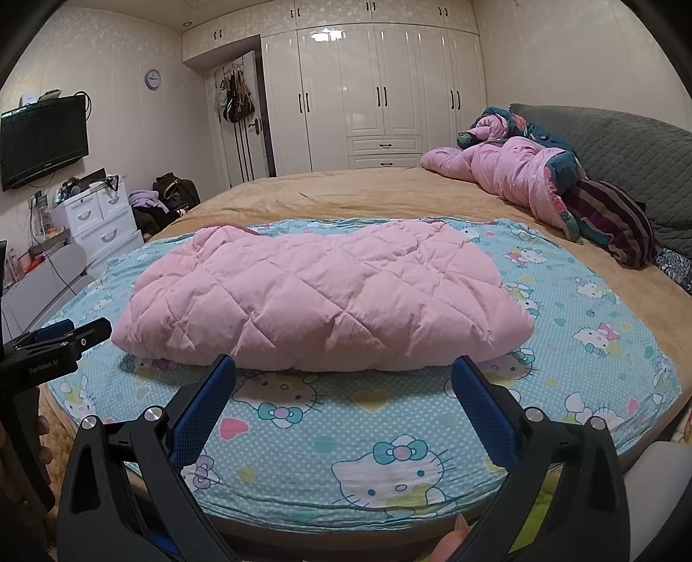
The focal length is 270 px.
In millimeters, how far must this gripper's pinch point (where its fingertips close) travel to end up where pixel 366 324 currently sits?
124

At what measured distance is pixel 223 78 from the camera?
7.786ft

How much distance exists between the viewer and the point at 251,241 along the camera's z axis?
42.1 centimetres

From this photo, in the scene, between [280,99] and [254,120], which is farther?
[254,120]

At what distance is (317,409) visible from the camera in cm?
25.7

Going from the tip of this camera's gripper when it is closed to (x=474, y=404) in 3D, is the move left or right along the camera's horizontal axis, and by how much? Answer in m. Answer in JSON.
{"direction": "right", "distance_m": 0.049}

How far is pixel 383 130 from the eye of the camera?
2.403 meters

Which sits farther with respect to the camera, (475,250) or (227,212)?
(227,212)

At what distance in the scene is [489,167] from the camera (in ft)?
3.262

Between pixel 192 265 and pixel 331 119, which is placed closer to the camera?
pixel 192 265

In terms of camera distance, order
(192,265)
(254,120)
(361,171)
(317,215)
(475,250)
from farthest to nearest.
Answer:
(254,120), (361,171), (317,215), (192,265), (475,250)

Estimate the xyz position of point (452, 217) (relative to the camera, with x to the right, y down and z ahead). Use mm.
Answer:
(331, -206, 748)

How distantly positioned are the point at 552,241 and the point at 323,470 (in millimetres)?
716

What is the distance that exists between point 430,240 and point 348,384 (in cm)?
25.6

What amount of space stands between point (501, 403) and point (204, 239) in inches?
20.97

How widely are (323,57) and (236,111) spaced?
48.20 inches

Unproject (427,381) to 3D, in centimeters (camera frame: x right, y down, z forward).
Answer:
(9.3, 10.8, 27.2)

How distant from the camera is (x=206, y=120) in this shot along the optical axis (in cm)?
268.0

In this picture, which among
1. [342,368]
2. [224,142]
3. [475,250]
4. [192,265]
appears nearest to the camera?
[342,368]

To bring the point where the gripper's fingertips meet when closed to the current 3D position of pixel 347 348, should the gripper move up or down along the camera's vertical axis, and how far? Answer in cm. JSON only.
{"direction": "down", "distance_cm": 2.6}

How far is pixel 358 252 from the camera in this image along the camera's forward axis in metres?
0.339

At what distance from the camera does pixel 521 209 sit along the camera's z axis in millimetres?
849

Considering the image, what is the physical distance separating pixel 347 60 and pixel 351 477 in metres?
3.055

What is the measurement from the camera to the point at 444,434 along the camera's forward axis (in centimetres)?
21.3

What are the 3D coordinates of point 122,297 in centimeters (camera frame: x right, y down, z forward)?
(-55.3, 3.3, 48.9)

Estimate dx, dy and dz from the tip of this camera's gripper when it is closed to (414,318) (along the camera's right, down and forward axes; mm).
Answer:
(69, -3, 124)

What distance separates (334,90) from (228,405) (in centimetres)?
286.2
